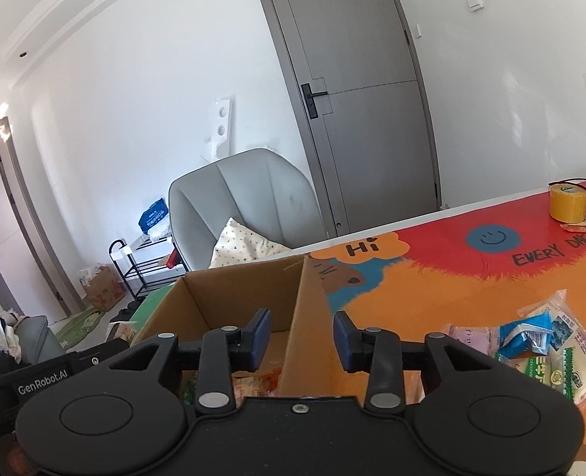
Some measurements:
The point at <233, 122> vs the point at <191, 195>: is the first one nearer the camera?
no

In terms of distance from the camera, does the point at <454, 310> exceed the point at <278, 250>?
no

The point at <492, 271> and the point at <454, 310>: distance?
0.092 m

Tell me the distance from the camera to the point at <132, 436>.
0.039 m

How far off is the point at <492, 271> from whoever took this picture?
0.313 m

How far into the scene is the point at <364, 238>, counting from the camera?
0.494 m

